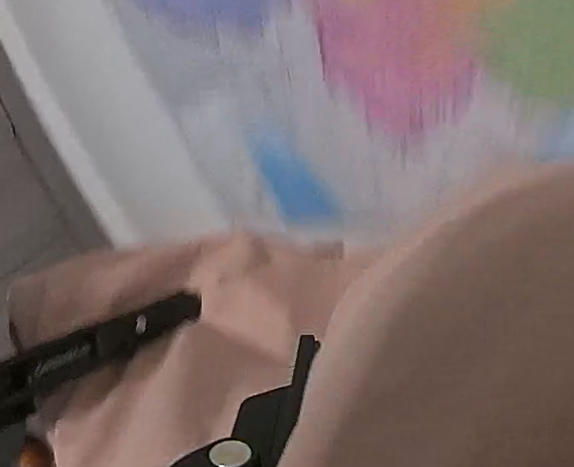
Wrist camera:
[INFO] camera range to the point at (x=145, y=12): 49.1 centimetres
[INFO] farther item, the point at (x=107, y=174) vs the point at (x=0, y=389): the point at (x=107, y=174)
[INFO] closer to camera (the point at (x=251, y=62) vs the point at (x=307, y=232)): the point at (x=251, y=62)
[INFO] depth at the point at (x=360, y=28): 28.7 centimetres
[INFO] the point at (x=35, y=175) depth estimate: 114.8 centimetres
